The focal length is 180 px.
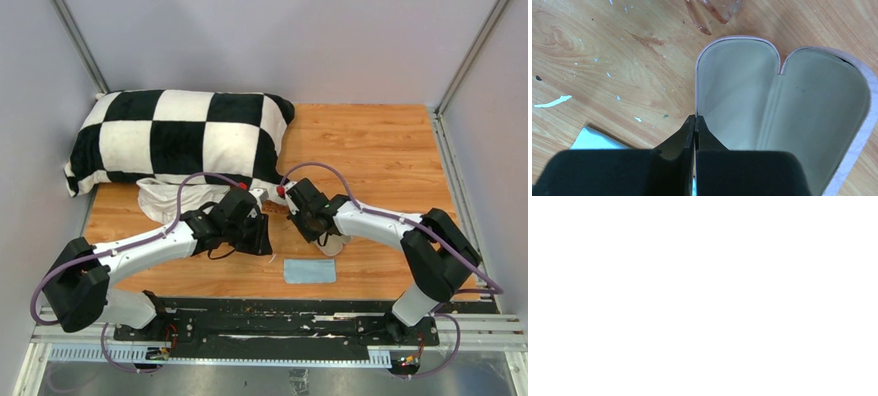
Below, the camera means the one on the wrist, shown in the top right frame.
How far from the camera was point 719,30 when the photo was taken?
0.13m

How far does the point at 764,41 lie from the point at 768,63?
0.02 meters

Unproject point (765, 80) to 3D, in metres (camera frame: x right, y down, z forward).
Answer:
(0.053, -0.014, 0.149)

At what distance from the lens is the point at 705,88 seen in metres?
0.15

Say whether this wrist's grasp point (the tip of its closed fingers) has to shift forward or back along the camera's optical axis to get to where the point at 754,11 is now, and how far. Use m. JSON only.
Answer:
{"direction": "back", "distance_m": 0.019}

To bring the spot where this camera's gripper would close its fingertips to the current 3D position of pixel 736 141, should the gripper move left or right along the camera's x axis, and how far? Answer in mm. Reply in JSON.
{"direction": "right", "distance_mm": 39}

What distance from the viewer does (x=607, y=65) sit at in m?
0.14

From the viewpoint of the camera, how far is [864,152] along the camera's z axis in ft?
0.65

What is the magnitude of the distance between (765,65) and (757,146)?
0.265 ft

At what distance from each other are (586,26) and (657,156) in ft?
0.44

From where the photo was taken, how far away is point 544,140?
16.5 centimetres

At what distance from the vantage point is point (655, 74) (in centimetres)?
14.5

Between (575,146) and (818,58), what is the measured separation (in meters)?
0.22

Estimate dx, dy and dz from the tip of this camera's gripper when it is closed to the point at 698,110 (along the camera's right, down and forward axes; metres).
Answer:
(0.002, -0.008, 0.010)

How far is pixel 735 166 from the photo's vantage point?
0.104 feet

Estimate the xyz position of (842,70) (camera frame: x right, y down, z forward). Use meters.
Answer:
(0.089, -0.017, 0.111)

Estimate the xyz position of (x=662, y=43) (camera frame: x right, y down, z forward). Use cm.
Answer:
(-3.1, -4.2, 13.5)

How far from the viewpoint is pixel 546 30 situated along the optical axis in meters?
0.13

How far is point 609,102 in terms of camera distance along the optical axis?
0.15 metres

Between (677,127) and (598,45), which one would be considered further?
(677,127)

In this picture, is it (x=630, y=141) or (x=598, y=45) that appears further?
(x=630, y=141)

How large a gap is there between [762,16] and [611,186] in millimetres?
140

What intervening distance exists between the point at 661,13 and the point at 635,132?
11.0cm

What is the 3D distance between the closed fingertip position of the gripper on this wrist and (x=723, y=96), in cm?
3.1

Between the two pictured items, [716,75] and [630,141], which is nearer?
[716,75]
